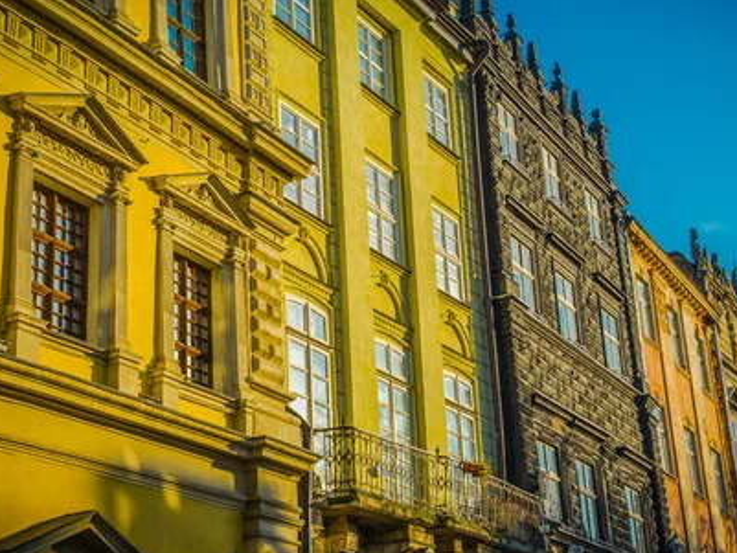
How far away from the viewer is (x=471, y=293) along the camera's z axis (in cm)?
2756

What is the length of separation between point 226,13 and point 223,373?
18.2 feet

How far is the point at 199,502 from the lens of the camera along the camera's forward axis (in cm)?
1680

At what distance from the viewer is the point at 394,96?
87.5 feet

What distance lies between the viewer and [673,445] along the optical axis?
122ft

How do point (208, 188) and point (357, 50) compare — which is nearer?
point (208, 188)

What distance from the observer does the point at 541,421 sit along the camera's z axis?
2805cm

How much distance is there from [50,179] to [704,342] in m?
31.9

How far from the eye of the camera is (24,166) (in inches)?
599

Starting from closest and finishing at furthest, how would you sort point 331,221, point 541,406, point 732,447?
point 331,221 → point 541,406 → point 732,447

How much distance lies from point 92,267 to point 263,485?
378 cm

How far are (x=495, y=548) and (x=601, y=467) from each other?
7.75m

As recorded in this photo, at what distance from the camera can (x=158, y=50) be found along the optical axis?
18.0 meters

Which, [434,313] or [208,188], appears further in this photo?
[434,313]

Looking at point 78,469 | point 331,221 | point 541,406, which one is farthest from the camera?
point 541,406

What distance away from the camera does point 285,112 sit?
22696 millimetres

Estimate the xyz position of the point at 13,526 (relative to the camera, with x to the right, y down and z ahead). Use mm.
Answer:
(-3592, 2531, 13904)

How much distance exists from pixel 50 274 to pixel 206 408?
2.94m

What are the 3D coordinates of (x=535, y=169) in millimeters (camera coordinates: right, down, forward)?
(3993, -2545, 32393)

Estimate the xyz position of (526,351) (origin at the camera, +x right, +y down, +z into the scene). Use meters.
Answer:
(3.28, 1.56, 28.25)

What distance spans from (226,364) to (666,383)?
74.1 feet

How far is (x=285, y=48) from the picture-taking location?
2308 cm
